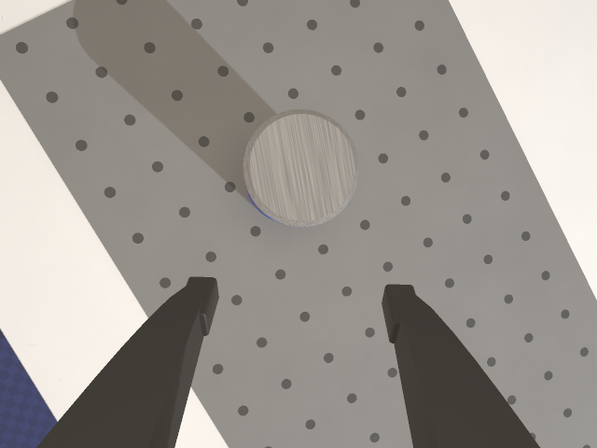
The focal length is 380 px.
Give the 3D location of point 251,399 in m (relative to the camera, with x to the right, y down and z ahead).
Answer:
(-0.043, 0.160, 0.346)

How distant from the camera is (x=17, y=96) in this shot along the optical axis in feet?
1.029

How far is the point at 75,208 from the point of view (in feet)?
1.060

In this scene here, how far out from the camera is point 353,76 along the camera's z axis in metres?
0.347

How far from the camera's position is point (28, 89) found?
1.031 feet

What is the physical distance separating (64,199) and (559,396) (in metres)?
0.507

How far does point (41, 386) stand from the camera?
1.064ft

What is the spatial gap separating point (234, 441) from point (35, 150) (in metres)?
0.307

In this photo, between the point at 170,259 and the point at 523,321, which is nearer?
the point at 170,259

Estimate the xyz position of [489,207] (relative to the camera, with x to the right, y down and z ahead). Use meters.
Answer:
(0.186, -0.016, 0.368)

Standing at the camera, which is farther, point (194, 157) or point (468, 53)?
point (468, 53)

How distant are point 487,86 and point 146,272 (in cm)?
36.1

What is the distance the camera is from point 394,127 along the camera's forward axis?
0.354 m

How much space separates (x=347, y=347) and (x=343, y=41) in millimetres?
283

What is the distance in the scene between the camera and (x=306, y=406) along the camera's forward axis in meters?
0.352

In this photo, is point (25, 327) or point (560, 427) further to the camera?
point (560, 427)

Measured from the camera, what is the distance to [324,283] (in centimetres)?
35.0
